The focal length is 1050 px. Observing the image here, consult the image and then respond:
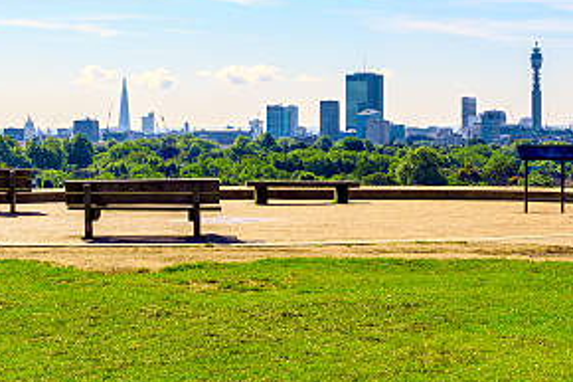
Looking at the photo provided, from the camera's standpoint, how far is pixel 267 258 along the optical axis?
47.1 feet

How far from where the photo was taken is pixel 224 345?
28.6 feet

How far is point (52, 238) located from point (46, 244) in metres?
1.01

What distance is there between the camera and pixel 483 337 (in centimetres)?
922

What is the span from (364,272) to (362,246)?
10.1 ft

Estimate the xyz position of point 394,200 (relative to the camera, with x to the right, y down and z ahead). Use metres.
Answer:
(2.79, 0.25, 27.78)

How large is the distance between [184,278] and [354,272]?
2136 mm

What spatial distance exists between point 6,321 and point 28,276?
2872 mm

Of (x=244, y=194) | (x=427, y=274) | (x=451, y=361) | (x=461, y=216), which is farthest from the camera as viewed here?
(x=244, y=194)

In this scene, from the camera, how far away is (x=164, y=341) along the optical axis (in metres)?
8.78

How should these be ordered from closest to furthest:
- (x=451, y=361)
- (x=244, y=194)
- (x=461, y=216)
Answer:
(x=451, y=361) < (x=461, y=216) < (x=244, y=194)

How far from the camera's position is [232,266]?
1341cm

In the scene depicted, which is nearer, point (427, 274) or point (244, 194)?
point (427, 274)

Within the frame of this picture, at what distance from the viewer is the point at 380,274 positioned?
509 inches

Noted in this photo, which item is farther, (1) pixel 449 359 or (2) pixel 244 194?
(2) pixel 244 194

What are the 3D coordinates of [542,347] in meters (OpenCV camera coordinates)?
(2.08, 1.27, 8.89)

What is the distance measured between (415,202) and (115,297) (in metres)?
17.2

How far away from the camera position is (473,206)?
1020 inches

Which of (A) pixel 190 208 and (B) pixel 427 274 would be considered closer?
(B) pixel 427 274

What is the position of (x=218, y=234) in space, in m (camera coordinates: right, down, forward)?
(-1.17, 0.75, 18.07)

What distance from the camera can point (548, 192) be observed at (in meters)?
28.6

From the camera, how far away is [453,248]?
52.3 ft

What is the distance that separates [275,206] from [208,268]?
12.1 meters
